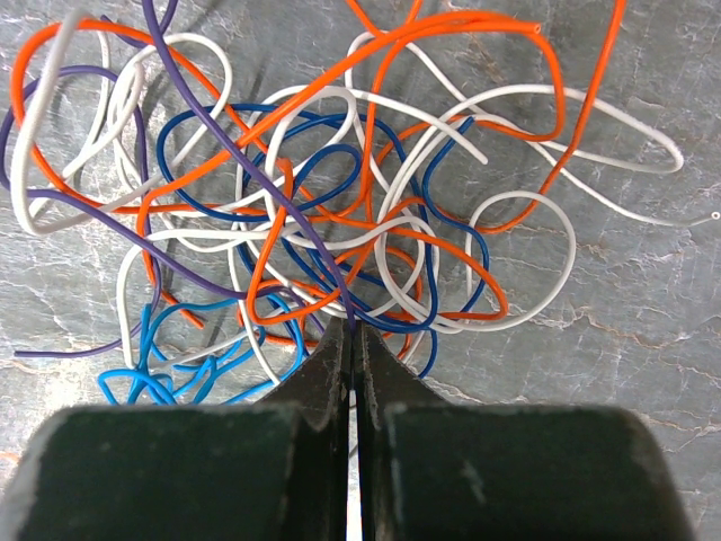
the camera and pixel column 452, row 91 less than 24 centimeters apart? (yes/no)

Yes.

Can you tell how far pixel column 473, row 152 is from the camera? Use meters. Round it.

0.13 meters.

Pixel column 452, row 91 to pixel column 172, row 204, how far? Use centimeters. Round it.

9 centimeters.

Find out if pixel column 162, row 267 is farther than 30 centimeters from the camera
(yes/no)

No.

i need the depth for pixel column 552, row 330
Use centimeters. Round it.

17 centimeters.

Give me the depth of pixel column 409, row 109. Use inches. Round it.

5 inches.

